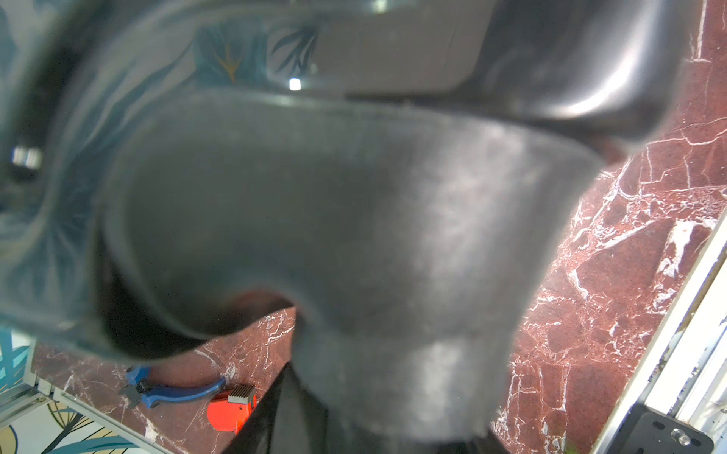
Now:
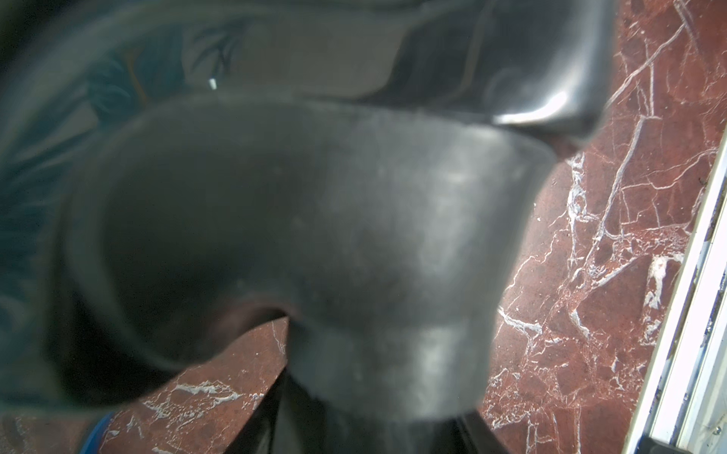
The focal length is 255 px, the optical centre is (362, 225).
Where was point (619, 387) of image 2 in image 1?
[616, 352]
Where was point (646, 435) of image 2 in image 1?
[642, 402]
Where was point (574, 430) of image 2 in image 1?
[560, 386]
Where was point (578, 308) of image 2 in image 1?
[578, 269]
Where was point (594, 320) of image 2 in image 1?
[595, 283]
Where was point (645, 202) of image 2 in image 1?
[674, 160]
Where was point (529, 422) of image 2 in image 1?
[514, 372]
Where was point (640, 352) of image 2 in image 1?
[646, 320]
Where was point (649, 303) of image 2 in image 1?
[663, 270]
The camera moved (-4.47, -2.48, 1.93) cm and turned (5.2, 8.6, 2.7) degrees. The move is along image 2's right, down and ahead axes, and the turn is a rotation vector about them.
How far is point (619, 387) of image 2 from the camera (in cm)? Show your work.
Same point in image 1: (616, 352)
Lens distortion: small, but non-square pixels can throw off triangulation
Estimated depth ≈ 27.1 cm
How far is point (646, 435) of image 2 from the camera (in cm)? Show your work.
Same point in image 1: (642, 402)
Lens distortion: small, but non-square pixels can throw off triangulation
Estimated depth ≈ 27.2 cm
